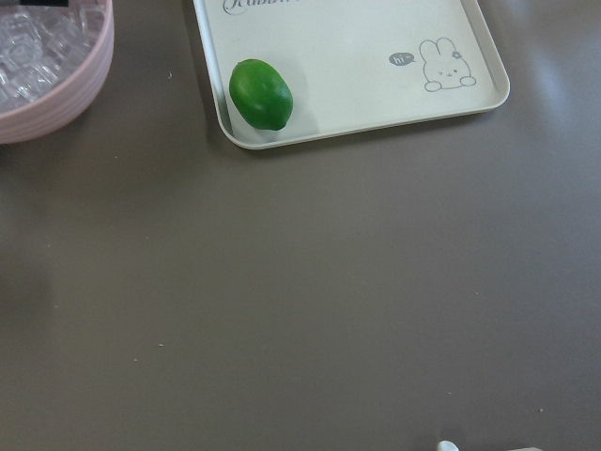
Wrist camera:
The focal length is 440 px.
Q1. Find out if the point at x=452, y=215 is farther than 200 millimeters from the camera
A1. yes

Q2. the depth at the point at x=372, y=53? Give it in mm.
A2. The depth of the point at x=372, y=53 is 459 millimeters.

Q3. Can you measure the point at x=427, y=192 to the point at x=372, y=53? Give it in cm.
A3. The distance separating the point at x=427, y=192 and the point at x=372, y=53 is roughly 16.0 centimeters.

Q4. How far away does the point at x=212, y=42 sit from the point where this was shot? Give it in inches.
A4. Measured from the camera, the point at x=212, y=42 is 17.2 inches away.

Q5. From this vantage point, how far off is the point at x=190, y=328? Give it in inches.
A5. The point at x=190, y=328 appears at a camera distance of 14.3 inches.

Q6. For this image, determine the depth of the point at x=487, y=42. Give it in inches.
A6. The point at x=487, y=42 has a depth from the camera of 18.9 inches.

